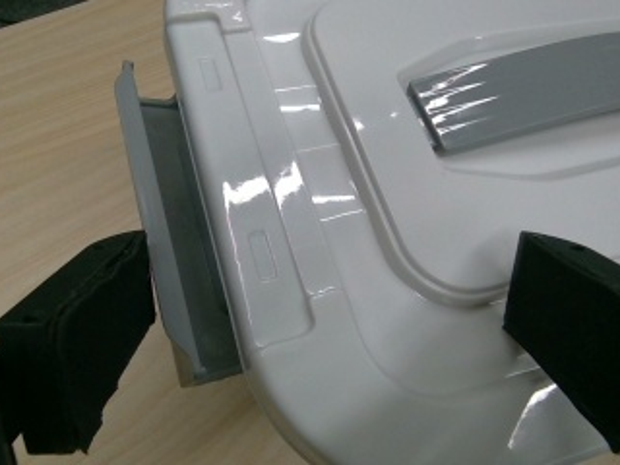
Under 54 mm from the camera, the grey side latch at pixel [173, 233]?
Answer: no
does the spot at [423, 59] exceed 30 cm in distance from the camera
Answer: no
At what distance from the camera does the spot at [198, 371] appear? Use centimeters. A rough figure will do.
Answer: 9 cm
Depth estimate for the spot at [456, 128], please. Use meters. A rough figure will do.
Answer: 0.11 m
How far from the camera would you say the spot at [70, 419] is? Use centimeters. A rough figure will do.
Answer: 6 cm
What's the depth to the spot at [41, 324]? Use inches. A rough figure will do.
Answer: 2 in
